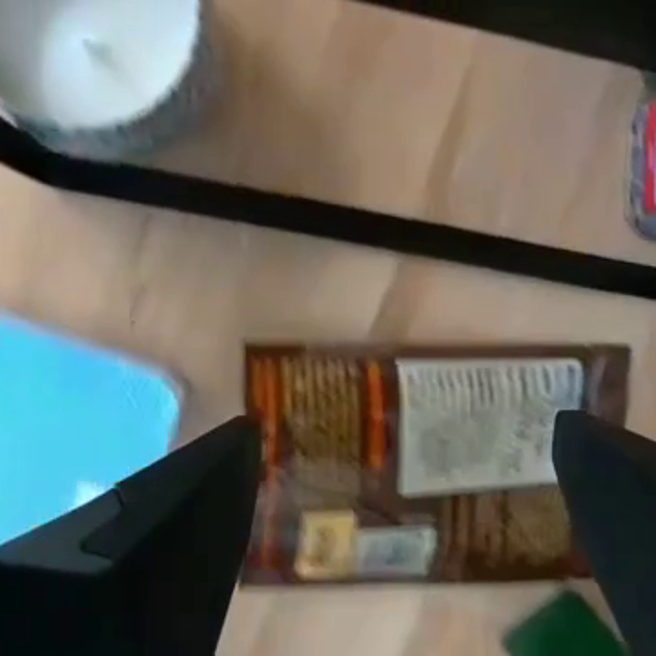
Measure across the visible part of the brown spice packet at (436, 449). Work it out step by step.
Real size: about 7.3 cm
Endpoints: (436, 347), (436, 580)
Size in pixels = 580 - 347 = 233 px
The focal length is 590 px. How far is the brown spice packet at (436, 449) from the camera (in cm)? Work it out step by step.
Distance from the camera = focal length * real size / size in pixels = 590 * 7.3 / 233 = 18.5 cm
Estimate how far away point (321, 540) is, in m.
0.175
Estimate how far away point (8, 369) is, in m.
0.158
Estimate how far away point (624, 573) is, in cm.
8.5
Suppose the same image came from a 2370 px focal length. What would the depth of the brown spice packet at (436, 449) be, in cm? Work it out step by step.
Distance from the camera = focal length * real size / size in pixels = 2370 * 7.3 / 233 = 74.3 cm
